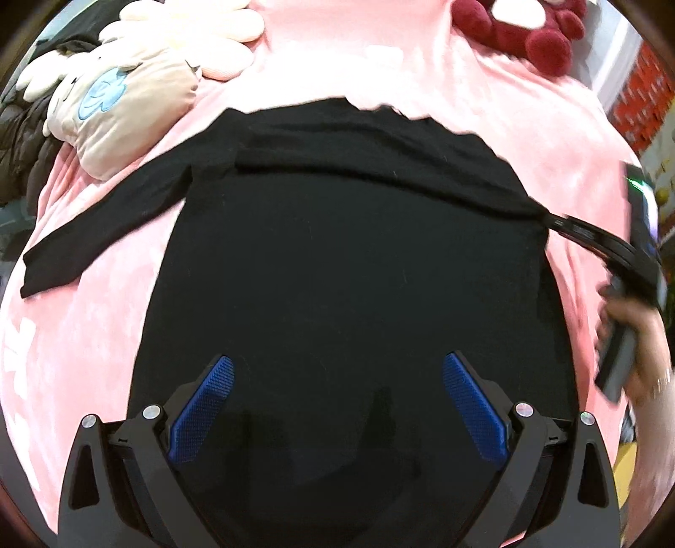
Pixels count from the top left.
**Question:** distance from camera to the black garment seen at (x=346, y=274) (mm)? A rough figure will do.
**Answer:** Around 183 millimeters.

**Question:** Could you estimate how far the surface at (x=376, y=306) is from the camera (mm)? A rough figure will do.
**Answer:** Looks like 175 millimeters.

**Question:** Could you figure out which of the surface at (x=338, y=496) and the surface at (x=327, y=131) is farther away?
**Answer:** The surface at (x=327, y=131), by depth.

